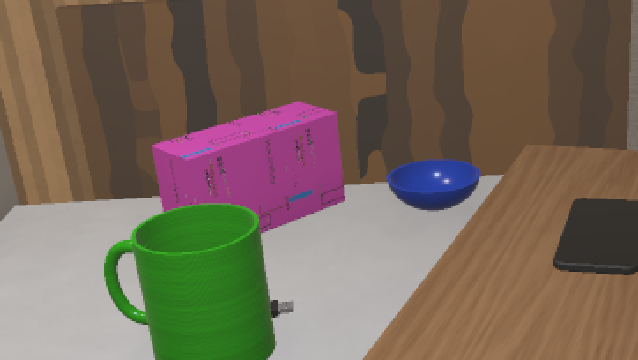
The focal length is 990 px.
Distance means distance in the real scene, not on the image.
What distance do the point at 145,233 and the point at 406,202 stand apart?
309 millimetres

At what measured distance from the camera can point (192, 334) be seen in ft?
2.319

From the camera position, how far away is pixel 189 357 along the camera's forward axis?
2.345 feet

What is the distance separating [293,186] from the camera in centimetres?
97.8

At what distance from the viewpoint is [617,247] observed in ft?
2.744

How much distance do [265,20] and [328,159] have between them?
38.2 cm

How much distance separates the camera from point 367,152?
54.16 inches

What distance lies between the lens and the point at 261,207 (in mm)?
960

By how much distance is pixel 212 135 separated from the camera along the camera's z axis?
95.8cm

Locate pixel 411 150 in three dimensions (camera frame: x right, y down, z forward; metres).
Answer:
(0.129, -0.040, 1.370)

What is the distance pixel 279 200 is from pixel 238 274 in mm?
273

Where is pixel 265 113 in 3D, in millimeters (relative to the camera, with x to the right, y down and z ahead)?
(-53, -66, 1008)

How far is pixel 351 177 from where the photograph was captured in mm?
1390
